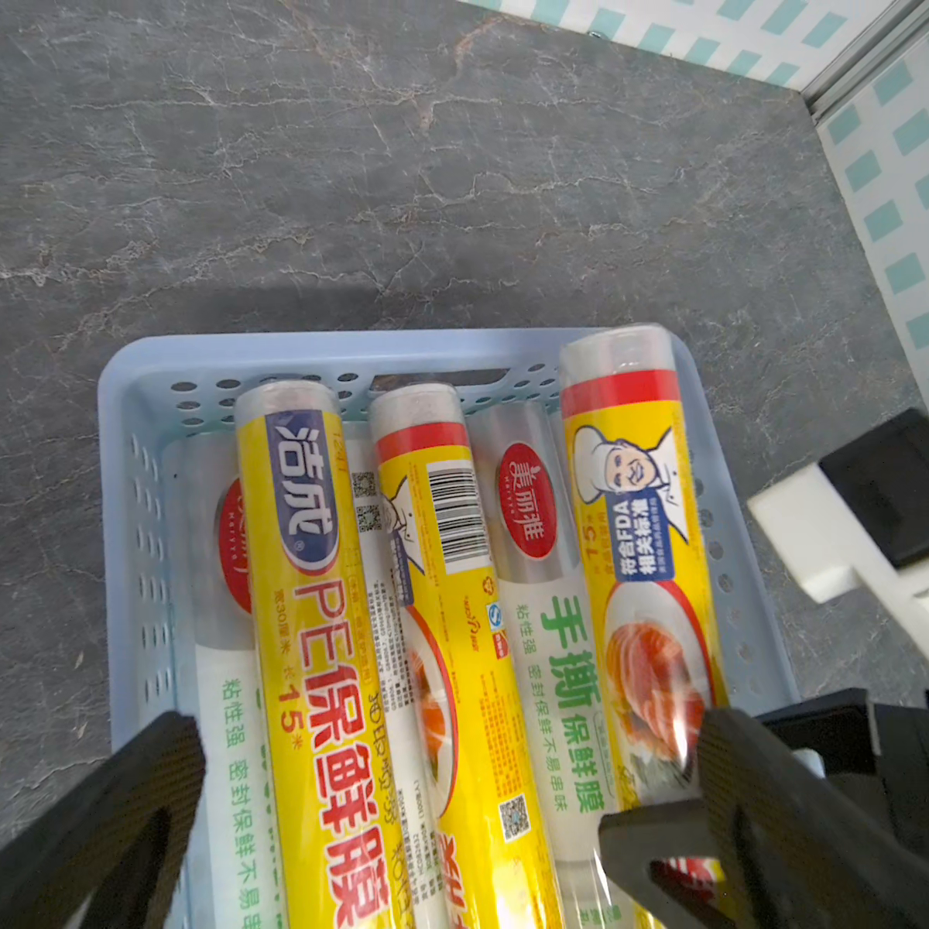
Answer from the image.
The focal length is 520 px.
Straight-line distance, gripper fingertips to the light blue basket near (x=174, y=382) in m? Answer in a sentence.
The light blue basket lies roughly 0.144 meters from the fingertips.
